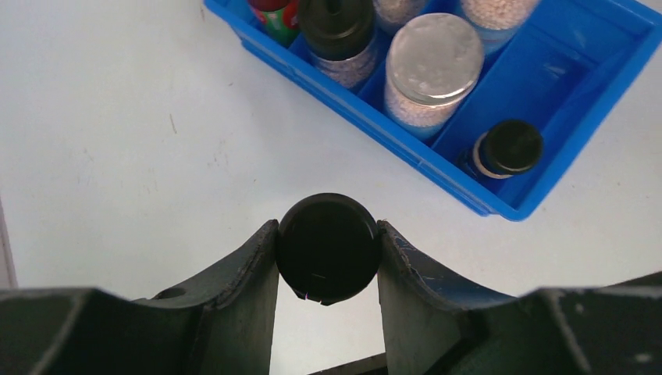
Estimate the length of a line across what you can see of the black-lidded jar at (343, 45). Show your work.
Real size ≈ 5.8 cm
Edge pixels: (308, 45), (375, 45)
Size in pixels = 375 − 308 = 67 px
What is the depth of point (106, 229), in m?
0.397
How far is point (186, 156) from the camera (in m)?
0.392
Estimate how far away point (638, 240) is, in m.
0.323
